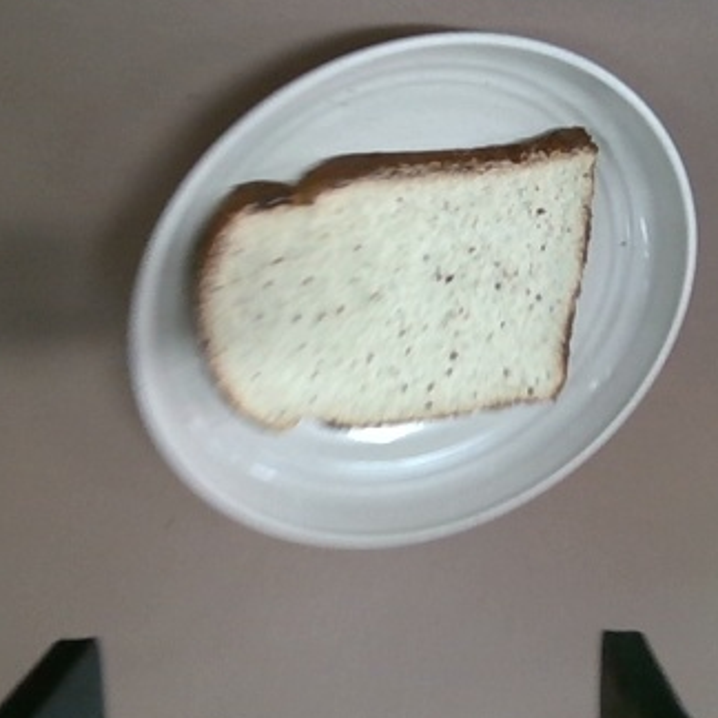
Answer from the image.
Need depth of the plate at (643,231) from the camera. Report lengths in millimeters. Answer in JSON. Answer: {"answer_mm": 317}
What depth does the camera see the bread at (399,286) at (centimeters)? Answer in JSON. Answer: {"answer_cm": 29.5}
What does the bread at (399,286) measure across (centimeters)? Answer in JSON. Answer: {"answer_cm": 14.0}
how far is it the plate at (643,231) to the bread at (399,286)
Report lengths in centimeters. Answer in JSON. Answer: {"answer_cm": 9.5}
